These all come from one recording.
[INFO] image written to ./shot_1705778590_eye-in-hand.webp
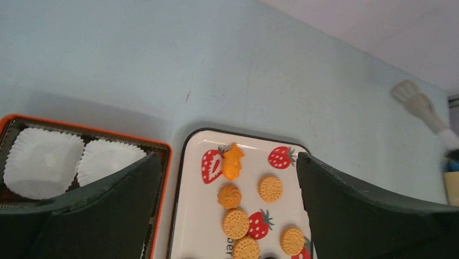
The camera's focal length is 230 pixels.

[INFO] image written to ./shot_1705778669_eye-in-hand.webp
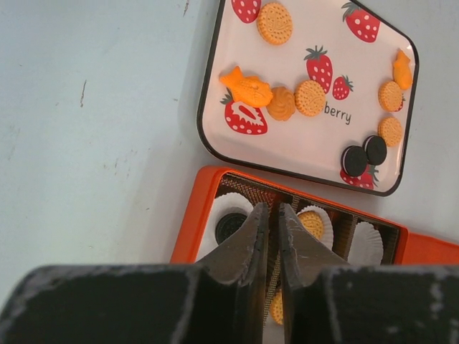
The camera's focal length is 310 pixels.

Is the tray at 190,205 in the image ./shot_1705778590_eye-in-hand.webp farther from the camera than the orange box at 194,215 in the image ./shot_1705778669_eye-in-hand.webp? Yes
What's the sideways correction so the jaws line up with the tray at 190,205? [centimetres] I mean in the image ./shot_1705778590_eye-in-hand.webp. 6.3 left
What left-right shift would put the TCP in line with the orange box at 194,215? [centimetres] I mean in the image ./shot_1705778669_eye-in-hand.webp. 8.1 left
